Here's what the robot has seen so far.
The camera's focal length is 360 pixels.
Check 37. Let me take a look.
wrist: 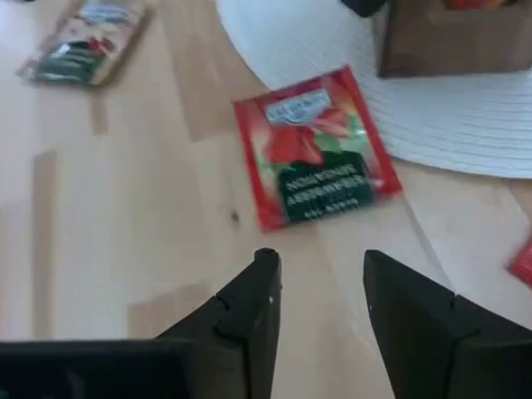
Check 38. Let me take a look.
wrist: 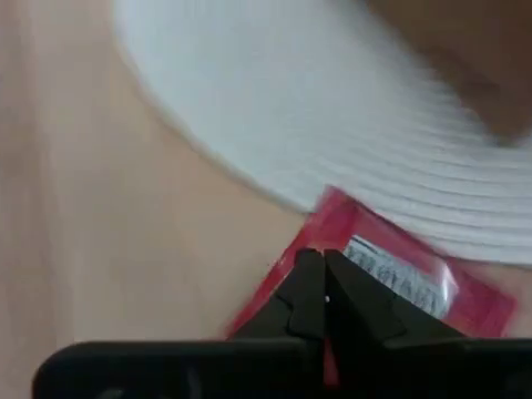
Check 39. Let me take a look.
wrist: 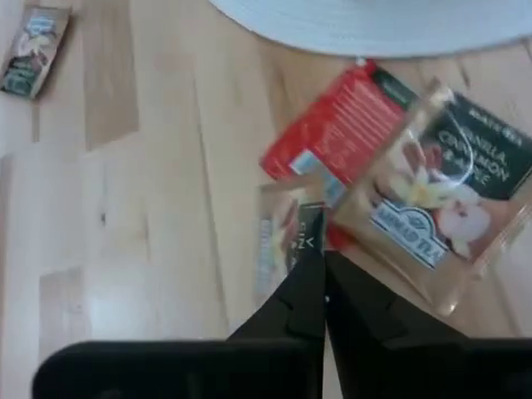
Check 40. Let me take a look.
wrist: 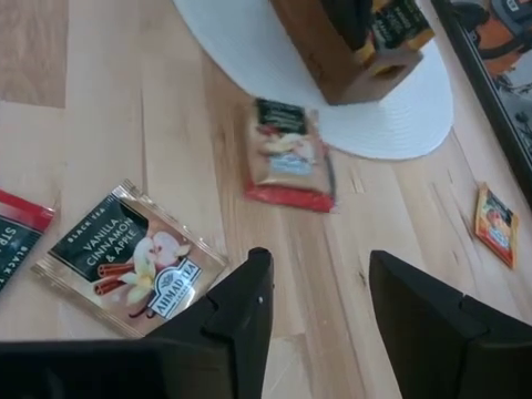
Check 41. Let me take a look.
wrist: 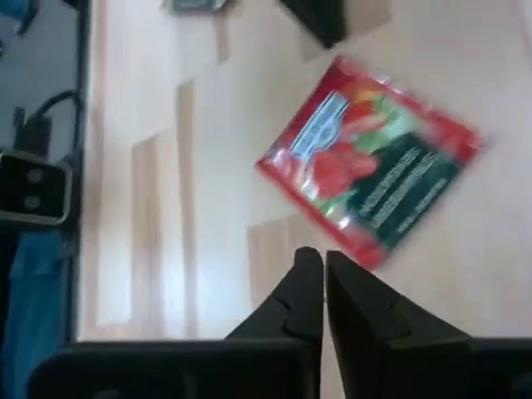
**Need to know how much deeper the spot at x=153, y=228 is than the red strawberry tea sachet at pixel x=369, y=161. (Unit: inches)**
about 3 inches

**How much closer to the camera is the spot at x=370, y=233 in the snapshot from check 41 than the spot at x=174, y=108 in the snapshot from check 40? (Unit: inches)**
4 inches

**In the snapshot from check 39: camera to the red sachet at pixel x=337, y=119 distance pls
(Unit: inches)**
about 7 inches

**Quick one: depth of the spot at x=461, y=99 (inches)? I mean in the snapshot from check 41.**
about 5 inches

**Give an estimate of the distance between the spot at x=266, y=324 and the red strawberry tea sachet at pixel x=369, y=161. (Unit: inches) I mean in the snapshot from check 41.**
about 4 inches

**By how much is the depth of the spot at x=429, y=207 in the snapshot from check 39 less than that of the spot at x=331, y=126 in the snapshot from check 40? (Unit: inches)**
6 inches

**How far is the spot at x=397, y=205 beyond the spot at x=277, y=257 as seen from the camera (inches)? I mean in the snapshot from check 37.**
about 2 inches

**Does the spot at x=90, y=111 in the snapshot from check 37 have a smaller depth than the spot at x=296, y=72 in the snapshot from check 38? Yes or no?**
no

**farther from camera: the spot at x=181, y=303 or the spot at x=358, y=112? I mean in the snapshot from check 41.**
the spot at x=181, y=303

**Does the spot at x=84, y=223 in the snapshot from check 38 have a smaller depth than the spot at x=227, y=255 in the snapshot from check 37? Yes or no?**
yes

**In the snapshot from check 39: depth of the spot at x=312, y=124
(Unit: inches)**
about 7 inches

